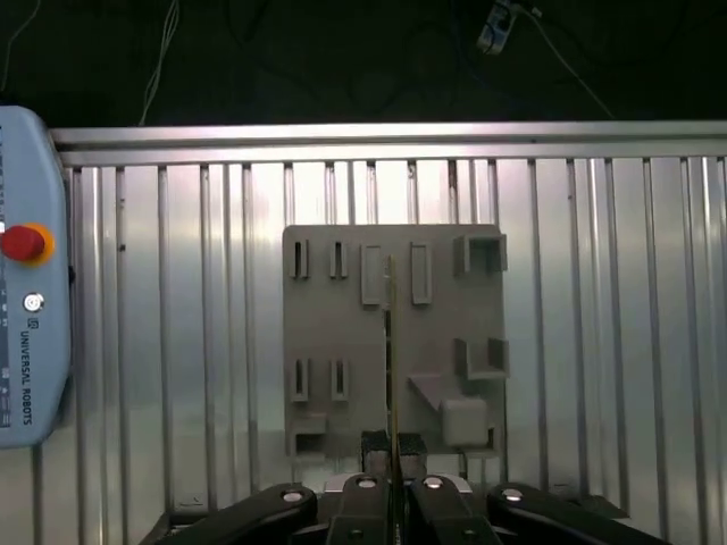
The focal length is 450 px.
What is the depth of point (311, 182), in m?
0.43
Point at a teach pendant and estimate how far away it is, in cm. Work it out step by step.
Location: (28, 341)
Opposite edges: (35, 115), (35, 444)
Span in the image = 444 - 115 = 329 px
Real span ≈ 28.5 cm
Distance from the camera = focal length · real span / span in the image = 450 · 28.5 / 329 = 39.0 cm
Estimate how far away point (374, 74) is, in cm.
125.2
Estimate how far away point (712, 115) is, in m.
1.31
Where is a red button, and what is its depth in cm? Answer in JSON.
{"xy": [24, 242], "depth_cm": 36.4}
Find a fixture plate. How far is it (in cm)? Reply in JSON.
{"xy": [341, 329], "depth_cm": 41.9}
